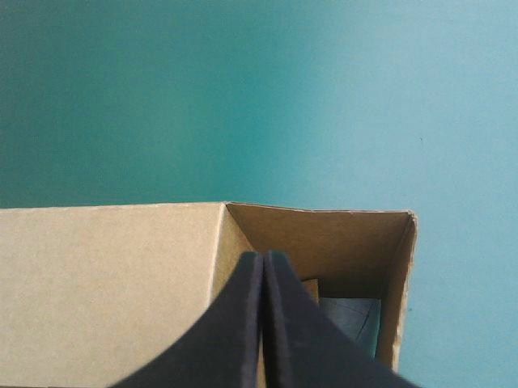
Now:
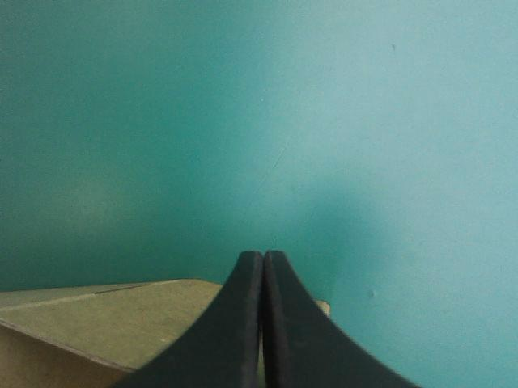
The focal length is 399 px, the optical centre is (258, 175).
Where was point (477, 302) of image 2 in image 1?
[490, 317]
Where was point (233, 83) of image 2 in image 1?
[307, 155]
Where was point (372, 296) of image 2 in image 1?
[409, 309]
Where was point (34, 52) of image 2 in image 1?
[169, 128]
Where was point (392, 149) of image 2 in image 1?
[420, 204]
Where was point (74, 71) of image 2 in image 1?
[196, 141]
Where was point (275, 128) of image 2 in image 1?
[336, 185]
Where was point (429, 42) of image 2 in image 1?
[441, 139]
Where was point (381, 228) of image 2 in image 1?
[414, 258]
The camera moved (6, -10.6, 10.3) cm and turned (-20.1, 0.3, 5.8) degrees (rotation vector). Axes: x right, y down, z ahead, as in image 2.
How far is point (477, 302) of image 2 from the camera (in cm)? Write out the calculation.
Same point in image 1: (490, 317)
Lens distortion: small
Corrected for the turn = (490, 317) rotated by (20.1, -0.3, -5.8) degrees = (482, 149)
Shift in y = 149 − 302 = -153 px
Pixels from centre = 149 − 175 = -26 px
Depth = (focal length × move down − pixels from centre × move ahead) / shift = (399 × (-10.6) − (-26) × 10.3) / (-153) = (-4229.4 − (-267.8)) / (-153) = -3961.6 / (-153) = 25.9 cm
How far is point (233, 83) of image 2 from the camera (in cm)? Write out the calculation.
Same point in image 1: (307, 155)
Lens distortion: small
Corrected for the turn = (307, 155) rotated by (20.1, -0.3, -5.8) degrees = (299, 1)
Shift in y = 1 − 83 = -82 px
Pixels from centre = 1 − 175 = -174 px
Depth = (focal length × move down − pixels from centre × move ahead) / shift = (399 × (-10.6) − (-174) × 10.3) / (-82) = (-4229.4 − (-1792.2)) / (-82) = -2437.2 / (-82) = 29.7 cm
